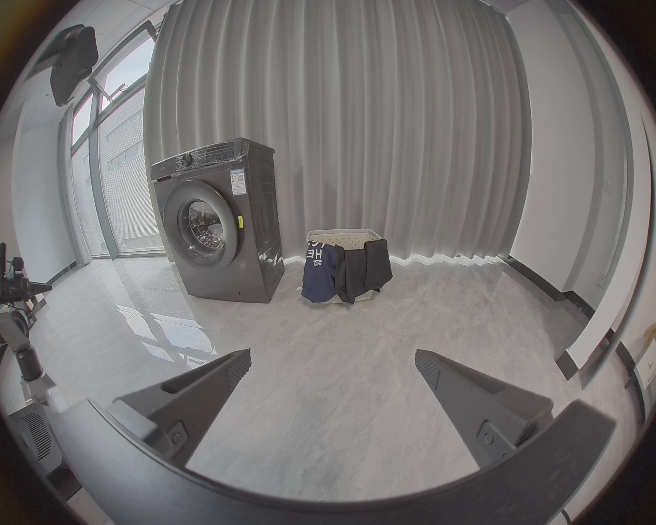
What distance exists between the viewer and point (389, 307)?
94.1 centimetres

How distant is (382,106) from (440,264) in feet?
4.293

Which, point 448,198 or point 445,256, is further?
point 445,256

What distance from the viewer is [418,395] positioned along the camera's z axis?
1.642 ft

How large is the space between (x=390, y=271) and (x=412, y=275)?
472mm

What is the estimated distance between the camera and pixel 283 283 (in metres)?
1.170

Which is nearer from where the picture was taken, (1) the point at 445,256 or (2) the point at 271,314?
(2) the point at 271,314

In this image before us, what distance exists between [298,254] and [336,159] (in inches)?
31.31

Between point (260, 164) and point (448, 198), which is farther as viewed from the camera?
point (448, 198)

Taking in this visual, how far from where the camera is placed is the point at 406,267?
4.436 ft

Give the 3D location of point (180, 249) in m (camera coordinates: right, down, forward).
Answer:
(-0.818, -0.070, 0.808)

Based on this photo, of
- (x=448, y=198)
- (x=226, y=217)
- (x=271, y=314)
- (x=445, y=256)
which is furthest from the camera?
(x=445, y=256)

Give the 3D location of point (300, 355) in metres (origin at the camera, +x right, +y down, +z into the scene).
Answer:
(-0.115, 0.389, 0.683)

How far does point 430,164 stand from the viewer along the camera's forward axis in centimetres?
111.1

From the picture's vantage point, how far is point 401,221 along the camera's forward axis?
1311 mm

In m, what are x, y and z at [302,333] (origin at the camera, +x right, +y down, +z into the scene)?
(-0.122, 0.333, 0.792)

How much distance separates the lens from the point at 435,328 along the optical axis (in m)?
0.776

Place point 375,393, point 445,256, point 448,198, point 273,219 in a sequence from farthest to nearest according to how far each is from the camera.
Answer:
1. point 445,256
2. point 448,198
3. point 273,219
4. point 375,393

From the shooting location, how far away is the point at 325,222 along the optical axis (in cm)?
136.9

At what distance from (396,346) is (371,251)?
44.5 centimetres

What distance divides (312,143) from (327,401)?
1.398m

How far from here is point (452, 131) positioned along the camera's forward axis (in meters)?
0.930

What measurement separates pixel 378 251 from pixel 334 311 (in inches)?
15.18
